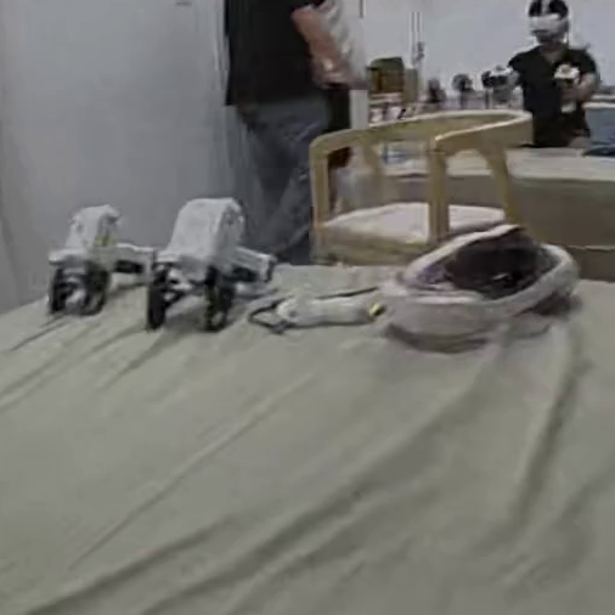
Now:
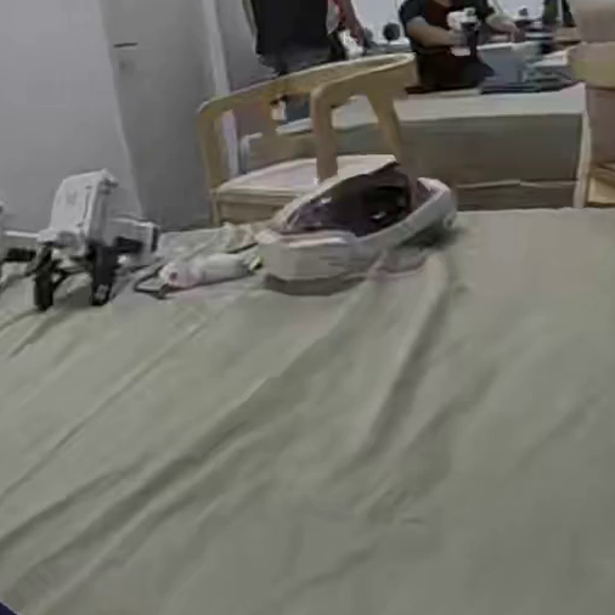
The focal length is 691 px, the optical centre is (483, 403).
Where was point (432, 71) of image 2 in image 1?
[539, 128]
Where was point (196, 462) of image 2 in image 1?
[332, 514]
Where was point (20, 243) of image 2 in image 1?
[130, 256]
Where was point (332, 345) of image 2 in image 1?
[466, 409]
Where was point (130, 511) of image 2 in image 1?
[264, 556]
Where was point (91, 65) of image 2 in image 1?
[202, 85]
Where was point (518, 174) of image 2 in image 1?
out of view
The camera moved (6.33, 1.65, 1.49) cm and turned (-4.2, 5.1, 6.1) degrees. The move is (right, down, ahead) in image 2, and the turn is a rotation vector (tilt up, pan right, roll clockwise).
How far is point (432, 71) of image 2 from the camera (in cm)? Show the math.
Match in image 1: (539, 128)
Lens distortion: too large to triangulate
Depth by eye ≈ 314.5 cm
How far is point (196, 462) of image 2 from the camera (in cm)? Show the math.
Match in image 1: (332, 514)
Lens distortion: too large to triangulate
Depth by eye ≈ 48.8 cm
